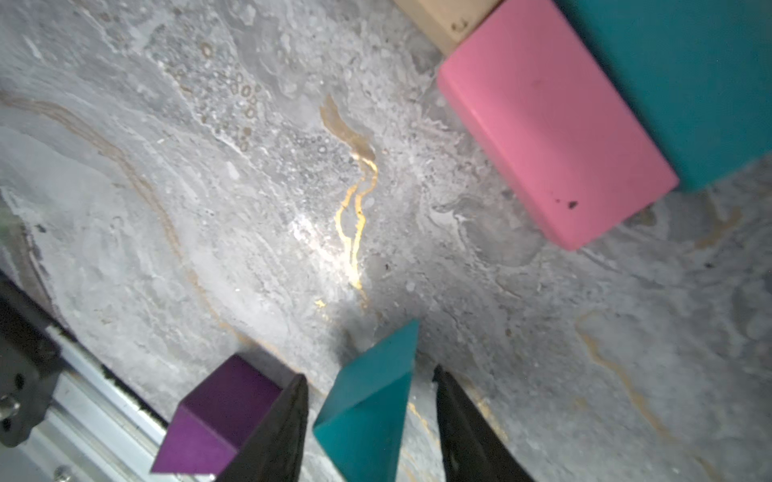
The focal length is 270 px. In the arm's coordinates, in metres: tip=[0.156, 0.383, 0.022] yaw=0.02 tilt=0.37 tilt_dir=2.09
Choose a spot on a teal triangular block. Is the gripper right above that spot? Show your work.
Teal triangular block: pixel (367, 413)
Where the gripper would land: (375, 389)
Offset right in the picture ~ 0.000 m
Offset up in the picture ~ 0.002 m
Picture right, in the arm's axes = (cos(yaw), sin(yaw)) = (cos(0.02), sin(0.02)) = (1.000, 0.020)
Picture up, in the arm's axes = (-sin(yaw), cos(yaw)) = (-0.020, 1.000)
Move = offset right * picture right + offset up * picture up = 0.000 * (1.000, 0.020) + 0.002 * (-0.020, 1.000) = (0.000, 0.002) m
Goal = tip + move = (0.156, 0.383) + (0.000, 0.002) = (0.156, 0.385) m
Length of the move = sqrt(0.000**2 + 0.002**2) = 0.002 m
Lined up (within 0.02 m)? 0.002 < 0.02, so yes
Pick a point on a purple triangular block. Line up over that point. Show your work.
Purple triangular block: pixel (217, 417)
Where the gripper would land: (375, 389)
Offset right in the picture ~ -0.057 m
Offset up in the picture ~ -0.012 m
Picture right, in the arm's axes = (cos(yaw), sin(yaw)) = (cos(0.02), sin(0.02)) = (1.000, 0.020)
Picture up, in the arm's axes = (-sin(yaw), cos(yaw)) = (-0.020, 1.000)
Move = offset right * picture right + offset up * picture up = -0.057 * (1.000, 0.020) + (-0.012) * (-0.020, 1.000) = (-0.057, -0.013) m
Goal = tip + move = (0.156, 0.383) + (-0.057, -0.013) = (0.099, 0.370) m
Length of the move = sqrt((-0.057)**2 + (-0.013)**2) = 0.058 m
Lined up before moving (within 0.02 m)? 0.058 >= 0.02, so no
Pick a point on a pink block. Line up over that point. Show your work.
Pink block: pixel (551, 125)
Where the gripper would land: (375, 389)
Offset right in the picture ~ 0.049 m
Offset up in the picture ~ 0.081 m
Picture right, in the arm's axes = (cos(yaw), sin(yaw)) = (cos(0.02), sin(0.02)) = (1.000, 0.020)
Picture up, in the arm's axes = (-sin(yaw), cos(yaw)) = (-0.020, 1.000)
Move = offset right * picture right + offset up * picture up = 0.049 * (1.000, 0.020) + 0.081 * (-0.020, 1.000) = (0.047, 0.082) m
Goal = tip + move = (0.156, 0.383) + (0.047, 0.082) = (0.203, 0.465) m
Length of the move = sqrt(0.047**2 + 0.082**2) = 0.095 m
Lined up before moving (within 0.02 m)? 0.095 >= 0.02, so no
